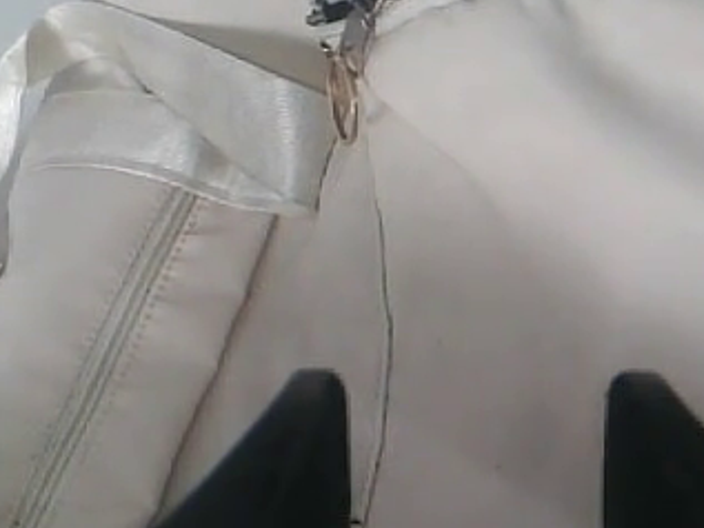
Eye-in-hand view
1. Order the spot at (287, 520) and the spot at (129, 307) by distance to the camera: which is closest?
the spot at (287, 520)
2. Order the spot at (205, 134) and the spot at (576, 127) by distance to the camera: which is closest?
the spot at (576, 127)
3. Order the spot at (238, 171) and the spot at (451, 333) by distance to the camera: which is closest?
the spot at (451, 333)
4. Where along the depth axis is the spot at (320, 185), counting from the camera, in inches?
14.8 inches
